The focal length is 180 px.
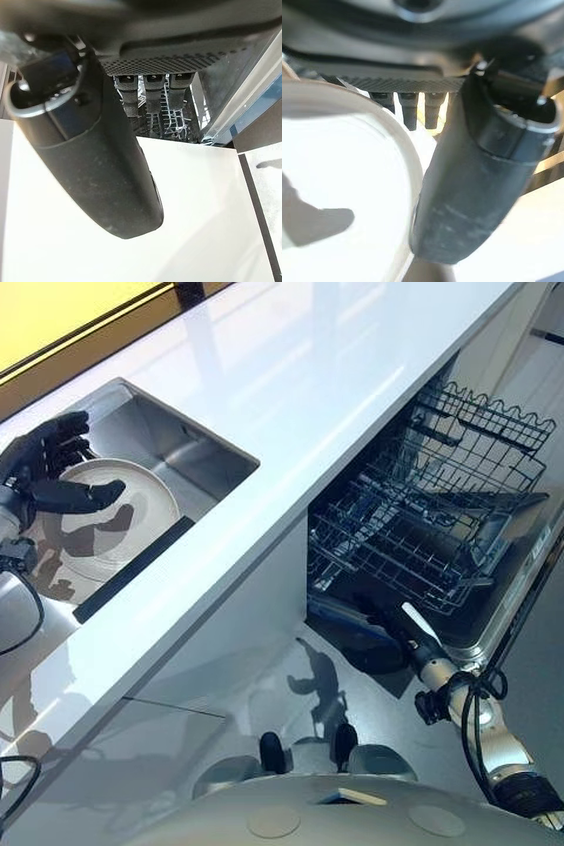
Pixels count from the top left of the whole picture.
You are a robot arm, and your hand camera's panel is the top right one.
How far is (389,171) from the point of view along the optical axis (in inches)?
6.59

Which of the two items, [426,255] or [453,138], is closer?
[453,138]

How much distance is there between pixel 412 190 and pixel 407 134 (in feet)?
0.18

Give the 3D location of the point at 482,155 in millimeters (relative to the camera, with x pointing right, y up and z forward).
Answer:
(19, -4, 55)

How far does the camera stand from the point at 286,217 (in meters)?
0.14

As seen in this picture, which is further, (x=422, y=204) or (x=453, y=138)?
(x=422, y=204)

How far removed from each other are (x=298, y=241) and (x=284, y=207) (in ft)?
0.10

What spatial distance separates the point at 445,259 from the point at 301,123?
0.14 metres

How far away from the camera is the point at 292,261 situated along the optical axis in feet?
0.46

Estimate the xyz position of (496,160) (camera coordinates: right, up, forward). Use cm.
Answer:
(2.3, -0.6, 5.4)

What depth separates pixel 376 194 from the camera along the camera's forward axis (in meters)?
0.16

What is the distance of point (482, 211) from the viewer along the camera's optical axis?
2.63 inches

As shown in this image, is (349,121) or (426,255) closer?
(426,255)

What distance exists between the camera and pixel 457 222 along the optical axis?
75 mm

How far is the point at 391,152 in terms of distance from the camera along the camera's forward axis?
16.6 cm

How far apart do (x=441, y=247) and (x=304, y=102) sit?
136mm

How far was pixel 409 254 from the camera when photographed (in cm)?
15.9
